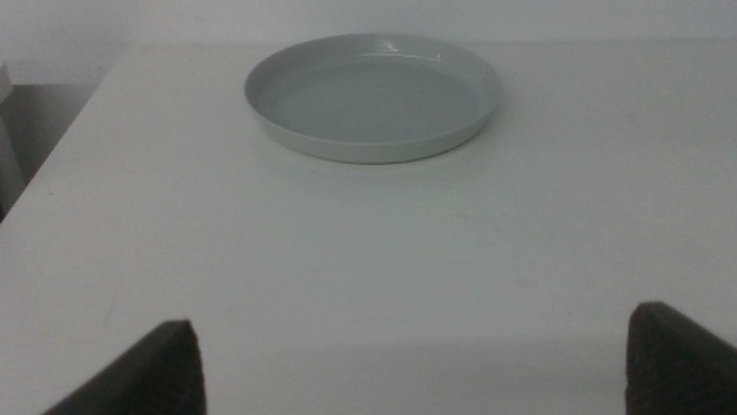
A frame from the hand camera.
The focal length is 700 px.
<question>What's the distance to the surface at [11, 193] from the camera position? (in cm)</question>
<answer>About 61.2 centimetres</answer>
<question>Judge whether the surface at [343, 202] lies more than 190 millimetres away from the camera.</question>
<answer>Yes</answer>
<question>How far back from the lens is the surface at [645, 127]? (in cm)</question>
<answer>About 48.1 centimetres</answer>
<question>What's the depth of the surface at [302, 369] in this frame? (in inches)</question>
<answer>About 12.0 inches</answer>
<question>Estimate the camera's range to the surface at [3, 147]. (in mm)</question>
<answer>About 596 millimetres</answer>
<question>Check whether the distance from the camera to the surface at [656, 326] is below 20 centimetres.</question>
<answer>Yes</answer>
